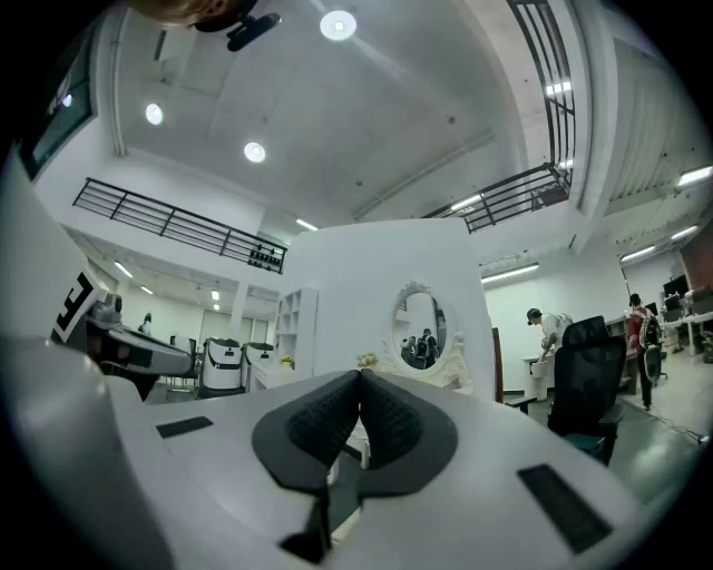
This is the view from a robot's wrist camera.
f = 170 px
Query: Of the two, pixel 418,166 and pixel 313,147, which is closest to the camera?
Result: Pixel 313,147 is closest.
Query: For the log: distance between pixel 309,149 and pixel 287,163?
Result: About 0.72 meters apart.
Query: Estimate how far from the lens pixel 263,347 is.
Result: Approximately 2.82 meters.
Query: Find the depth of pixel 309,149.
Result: I'd say 3.67 meters.
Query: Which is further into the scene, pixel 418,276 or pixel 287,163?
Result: Looks like pixel 287,163.
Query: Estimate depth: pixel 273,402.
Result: Maybe 0.07 meters.
